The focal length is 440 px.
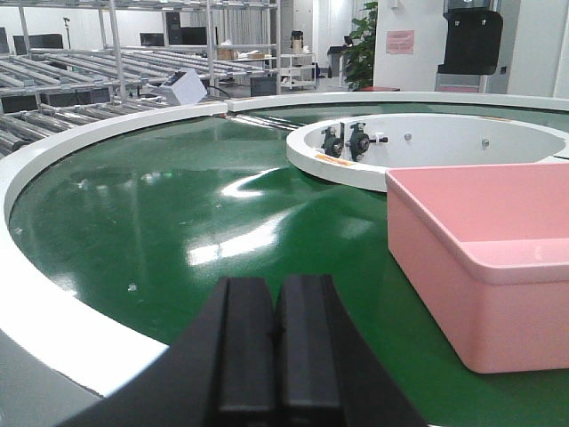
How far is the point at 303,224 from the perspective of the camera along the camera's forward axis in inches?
23.34

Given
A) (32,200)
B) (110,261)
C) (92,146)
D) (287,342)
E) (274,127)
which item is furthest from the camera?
(274,127)

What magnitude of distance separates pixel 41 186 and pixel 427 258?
2.117ft

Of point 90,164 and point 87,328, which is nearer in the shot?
point 87,328

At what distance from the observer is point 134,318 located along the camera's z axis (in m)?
0.396

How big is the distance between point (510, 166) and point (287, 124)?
2.579 feet

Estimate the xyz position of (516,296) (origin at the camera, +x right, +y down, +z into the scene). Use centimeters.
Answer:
(16.5, 7.1, 30.2)

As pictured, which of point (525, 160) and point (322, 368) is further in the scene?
point (525, 160)

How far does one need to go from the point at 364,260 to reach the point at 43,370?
0.331 m

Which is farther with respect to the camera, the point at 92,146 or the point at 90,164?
the point at 92,146

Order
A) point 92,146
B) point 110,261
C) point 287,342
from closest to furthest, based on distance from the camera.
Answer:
point 287,342, point 110,261, point 92,146

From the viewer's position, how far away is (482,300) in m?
0.306

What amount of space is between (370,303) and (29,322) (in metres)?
0.287

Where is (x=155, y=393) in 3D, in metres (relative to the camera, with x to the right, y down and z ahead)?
(-0.020, 0.033, 0.073)

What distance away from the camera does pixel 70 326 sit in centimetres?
32.8

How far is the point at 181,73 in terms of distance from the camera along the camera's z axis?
5.938 feet

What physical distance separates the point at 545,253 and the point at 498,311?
0.828ft

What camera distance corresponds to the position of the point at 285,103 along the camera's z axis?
157.4 cm

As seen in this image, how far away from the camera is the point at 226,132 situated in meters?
1.167

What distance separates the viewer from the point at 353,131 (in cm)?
113.7

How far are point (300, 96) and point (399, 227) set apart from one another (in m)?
1.232

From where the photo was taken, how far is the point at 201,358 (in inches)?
3.28

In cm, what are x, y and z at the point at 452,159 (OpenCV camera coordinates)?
(46.5, -8.8, 116.1)
